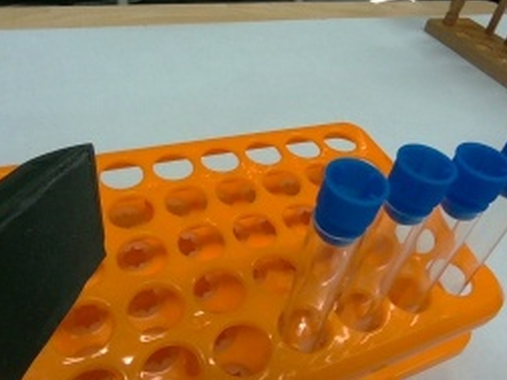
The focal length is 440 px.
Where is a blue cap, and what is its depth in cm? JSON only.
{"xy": [423, 175], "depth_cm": 11.9}
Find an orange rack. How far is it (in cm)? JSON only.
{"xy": [167, 322], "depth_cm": 14.4}
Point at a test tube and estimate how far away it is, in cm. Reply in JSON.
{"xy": [355, 187], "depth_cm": 11.1}
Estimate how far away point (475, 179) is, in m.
0.118
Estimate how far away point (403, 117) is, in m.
0.360
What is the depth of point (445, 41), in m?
0.495
